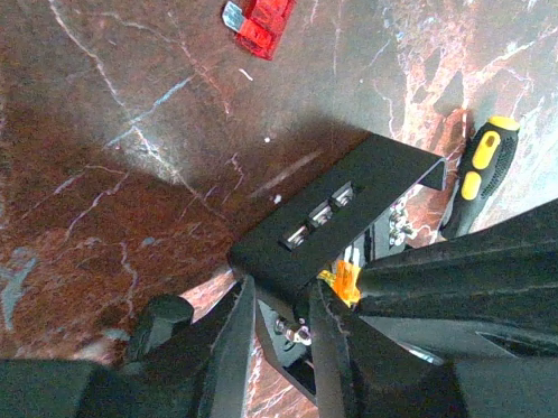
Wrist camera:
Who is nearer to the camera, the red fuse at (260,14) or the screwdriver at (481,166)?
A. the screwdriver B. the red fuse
B

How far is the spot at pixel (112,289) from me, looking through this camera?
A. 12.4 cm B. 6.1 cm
A

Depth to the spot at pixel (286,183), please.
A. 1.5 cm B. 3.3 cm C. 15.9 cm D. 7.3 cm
C

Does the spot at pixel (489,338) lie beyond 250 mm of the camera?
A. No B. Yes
A

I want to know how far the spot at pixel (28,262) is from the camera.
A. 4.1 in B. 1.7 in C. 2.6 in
A

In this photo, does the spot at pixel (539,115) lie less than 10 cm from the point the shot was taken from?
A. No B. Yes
A

